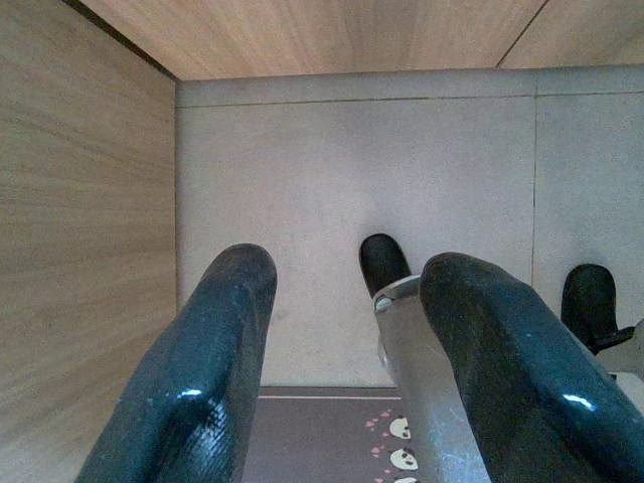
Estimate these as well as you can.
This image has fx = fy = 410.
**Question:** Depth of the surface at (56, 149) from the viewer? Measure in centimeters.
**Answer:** 41.6 centimeters

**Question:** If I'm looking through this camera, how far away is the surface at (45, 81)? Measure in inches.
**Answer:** 15.7 inches

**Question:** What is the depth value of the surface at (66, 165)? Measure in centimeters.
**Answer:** 42.9 centimeters

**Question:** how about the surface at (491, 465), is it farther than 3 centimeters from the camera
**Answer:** Yes

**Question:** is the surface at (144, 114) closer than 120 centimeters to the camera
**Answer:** Yes

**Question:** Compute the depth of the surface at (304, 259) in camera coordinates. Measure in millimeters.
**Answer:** 665 millimeters

